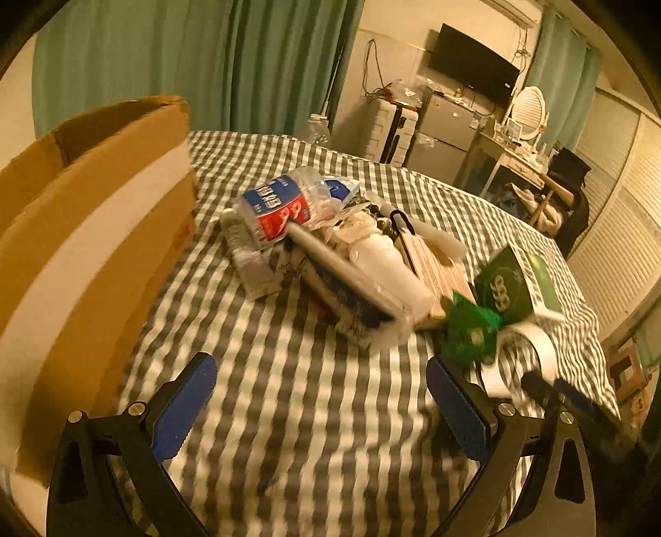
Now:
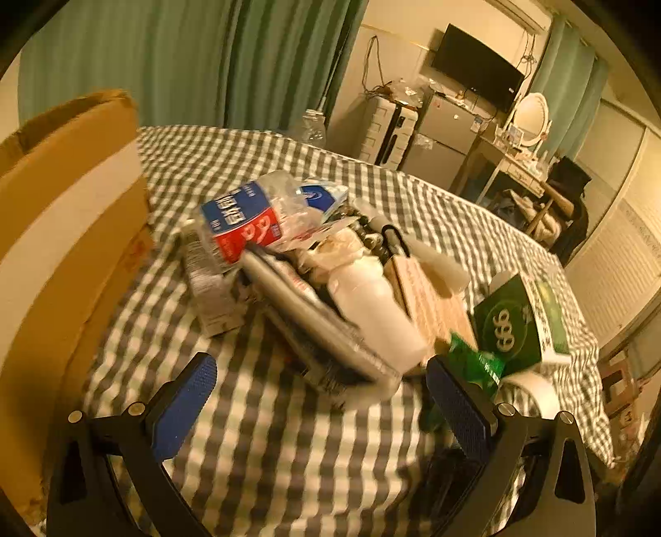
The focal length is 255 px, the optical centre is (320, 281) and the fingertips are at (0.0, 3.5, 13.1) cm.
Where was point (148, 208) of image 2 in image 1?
[195, 197]
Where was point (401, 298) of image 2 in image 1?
[410, 264]
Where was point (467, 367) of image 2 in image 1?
[468, 315]
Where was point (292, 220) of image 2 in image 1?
[318, 206]
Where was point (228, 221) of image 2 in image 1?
[268, 205]
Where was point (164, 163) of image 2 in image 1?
[194, 164]
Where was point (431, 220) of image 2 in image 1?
[433, 208]
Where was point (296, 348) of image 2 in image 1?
[328, 303]
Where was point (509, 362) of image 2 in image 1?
[506, 316]
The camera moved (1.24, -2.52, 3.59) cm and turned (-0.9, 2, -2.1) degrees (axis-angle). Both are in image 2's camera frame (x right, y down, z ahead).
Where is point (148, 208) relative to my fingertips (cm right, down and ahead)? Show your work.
Same point in image 1: (195, 197)
Lens distortion: too large to triangulate
Estimated depth ≈ 16.3 cm
Right of the camera ≈ -13.7 cm
Down from the camera ≈ -5.8 cm
Offset = (right, down, depth) - fingertips = (-13.7, -5.8, 16.3) - (0.0, 3.5, 13.1) = (-13.7, -9.3, 3.2) cm
Would the fingertips close on that exact spot? no
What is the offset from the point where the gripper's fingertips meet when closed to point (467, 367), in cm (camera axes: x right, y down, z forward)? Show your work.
Same point in image 1: (468, 315)
Lens distortion: too large to triangulate
Estimated depth ≈ 14.1 cm
Right of the camera ≈ 9.7 cm
Down from the camera ≈ 5.6 cm
Offset = (right, down, depth) - fingertips = (9.7, 5.6, 14.1) - (0.0, 3.5, 13.1) = (9.7, 2.1, 1.0) cm
Would the fingertips close on that exact spot? no
